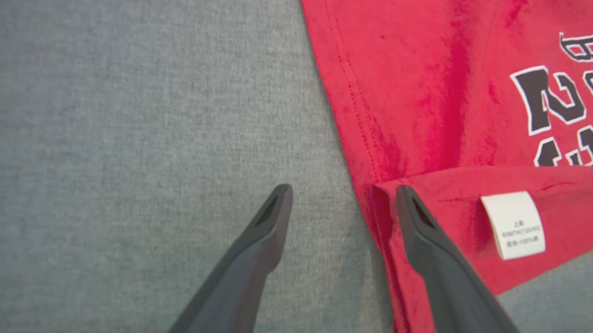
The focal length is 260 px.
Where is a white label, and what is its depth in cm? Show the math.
Pixel: (510, 208)
Opposite edges: (505, 194), (525, 255)
Span in the image = √((525 - 505)² + (255 - 194)²) = 64 px
True span ≈ 3.3 cm
Distance from the camera = focal length × true span / span in the image = 260 × 3.3 / 64 = 13.4 cm
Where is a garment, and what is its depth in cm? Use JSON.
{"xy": [488, 86], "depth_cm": 16.4}
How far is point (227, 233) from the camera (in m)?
0.113
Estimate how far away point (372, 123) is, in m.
0.137
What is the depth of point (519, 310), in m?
0.163
